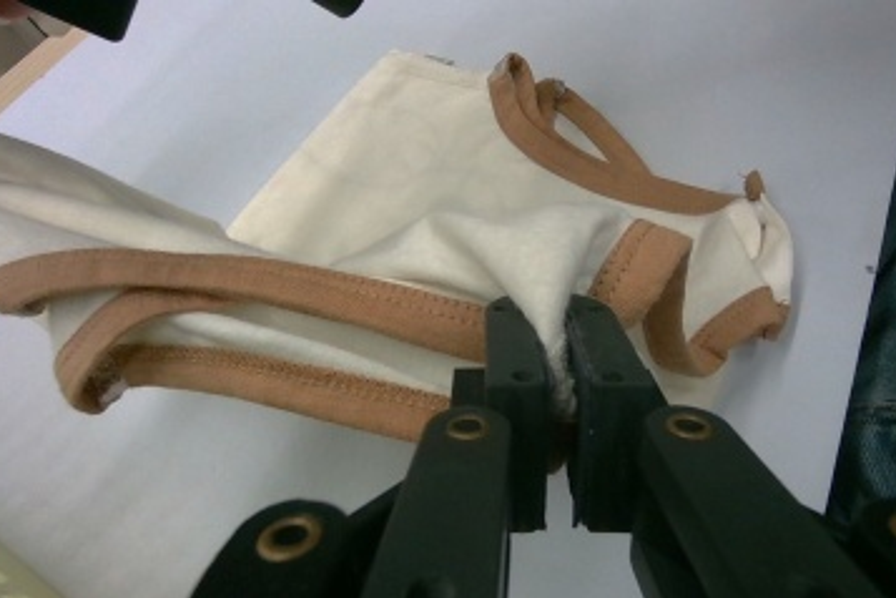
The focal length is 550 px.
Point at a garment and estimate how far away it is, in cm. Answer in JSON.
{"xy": [427, 136], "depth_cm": 26.6}
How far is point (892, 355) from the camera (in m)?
0.237
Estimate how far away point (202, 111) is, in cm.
31.6
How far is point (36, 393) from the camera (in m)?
0.234
